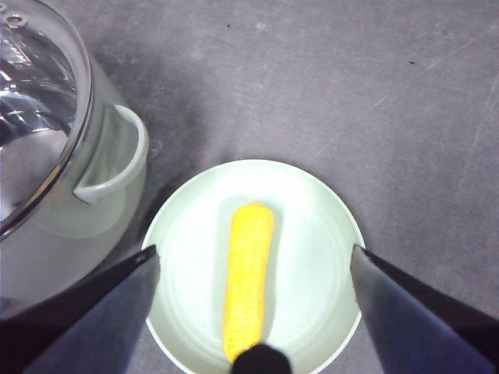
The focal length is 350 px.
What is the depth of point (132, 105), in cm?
41.0
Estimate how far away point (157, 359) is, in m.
0.310
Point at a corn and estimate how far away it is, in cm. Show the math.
Position in the image: (248, 276)
Opposite edges: (226, 281), (265, 285)
Apparent span = √((265 - 226)² + (285 - 281)²) = 39 px
Physical span ≈ 3.4 cm
Depth = focal length · physical span / apparent span = 350 · 3.4 / 39 = 30.5 cm
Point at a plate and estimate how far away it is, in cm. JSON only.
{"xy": [320, 226], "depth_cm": 34.1}
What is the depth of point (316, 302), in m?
0.319
